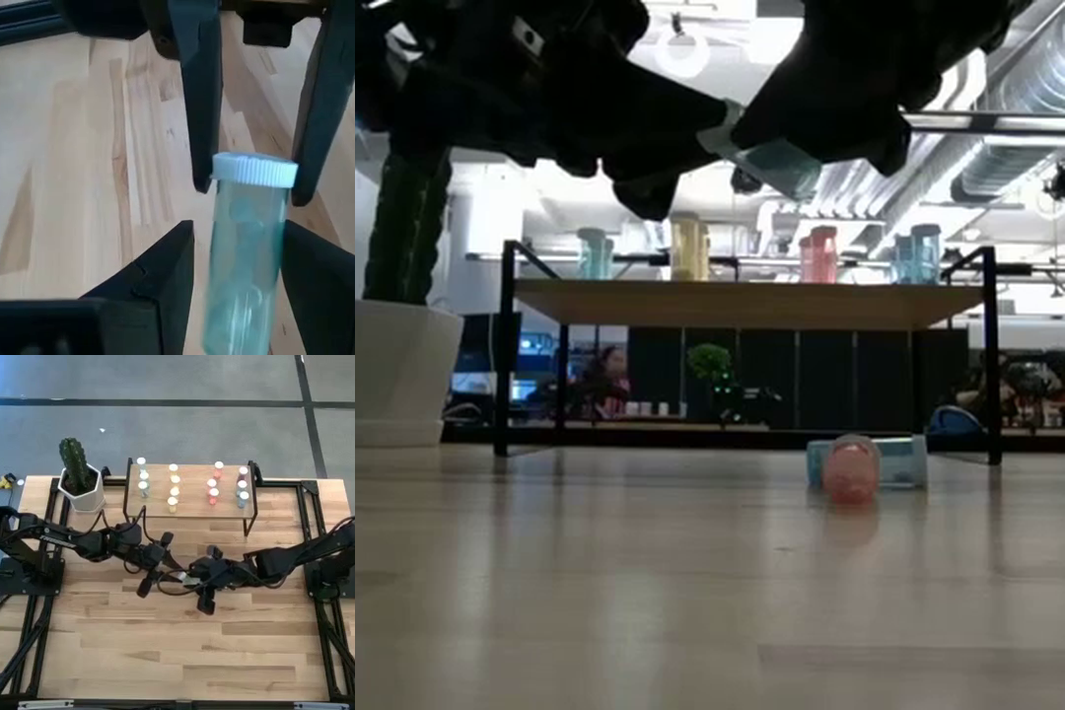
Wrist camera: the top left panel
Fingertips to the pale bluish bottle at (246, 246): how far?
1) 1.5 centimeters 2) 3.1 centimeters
1) 1.5 centimeters
